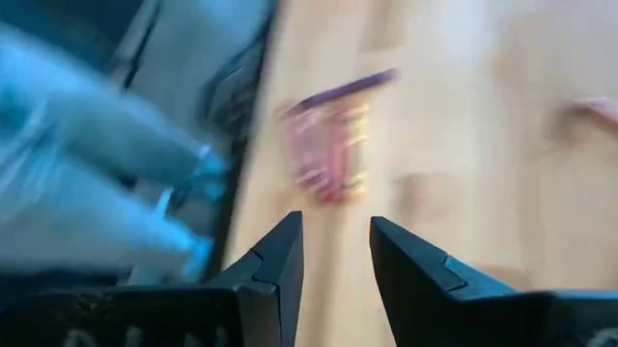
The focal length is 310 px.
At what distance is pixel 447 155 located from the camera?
0.237 m

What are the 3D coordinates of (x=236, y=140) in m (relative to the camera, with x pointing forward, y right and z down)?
(0.293, -0.073, -0.032)

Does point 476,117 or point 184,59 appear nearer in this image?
point 476,117

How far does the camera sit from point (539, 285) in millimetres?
189

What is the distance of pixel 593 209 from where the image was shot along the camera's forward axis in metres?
0.195

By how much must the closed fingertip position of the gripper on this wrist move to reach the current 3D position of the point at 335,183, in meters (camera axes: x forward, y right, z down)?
(0.147, 0.007, -0.011)

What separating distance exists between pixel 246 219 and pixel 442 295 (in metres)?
0.229

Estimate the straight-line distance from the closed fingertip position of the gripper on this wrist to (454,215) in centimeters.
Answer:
14.2

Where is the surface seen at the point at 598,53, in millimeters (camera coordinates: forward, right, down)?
(229, 209, -89)

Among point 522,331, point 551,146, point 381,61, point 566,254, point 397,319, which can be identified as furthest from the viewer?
point 381,61

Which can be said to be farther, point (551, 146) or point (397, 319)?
point (551, 146)

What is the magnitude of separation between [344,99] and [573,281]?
21.0 centimetres

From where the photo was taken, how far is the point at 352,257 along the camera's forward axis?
23.2 cm

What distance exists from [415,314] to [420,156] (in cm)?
18.8

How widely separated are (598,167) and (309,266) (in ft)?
0.679

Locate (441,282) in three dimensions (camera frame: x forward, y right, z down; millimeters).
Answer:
(63, 26, 22)

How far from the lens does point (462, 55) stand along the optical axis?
26.5 centimetres

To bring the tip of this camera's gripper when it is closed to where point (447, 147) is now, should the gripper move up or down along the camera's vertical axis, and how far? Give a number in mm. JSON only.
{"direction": "up", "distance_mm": 38}

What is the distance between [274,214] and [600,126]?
0.799 ft

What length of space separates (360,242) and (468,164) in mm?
98

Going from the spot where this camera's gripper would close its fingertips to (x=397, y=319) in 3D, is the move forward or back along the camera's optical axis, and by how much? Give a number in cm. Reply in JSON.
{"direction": "back", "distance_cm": 2.7}

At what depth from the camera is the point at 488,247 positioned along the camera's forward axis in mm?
206

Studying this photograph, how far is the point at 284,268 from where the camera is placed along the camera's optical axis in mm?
67

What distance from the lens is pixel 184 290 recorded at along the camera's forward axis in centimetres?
3.6

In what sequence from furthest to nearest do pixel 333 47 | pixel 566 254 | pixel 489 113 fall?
1. pixel 333 47
2. pixel 489 113
3. pixel 566 254

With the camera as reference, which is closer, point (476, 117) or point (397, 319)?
point (397, 319)

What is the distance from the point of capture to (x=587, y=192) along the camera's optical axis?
199mm
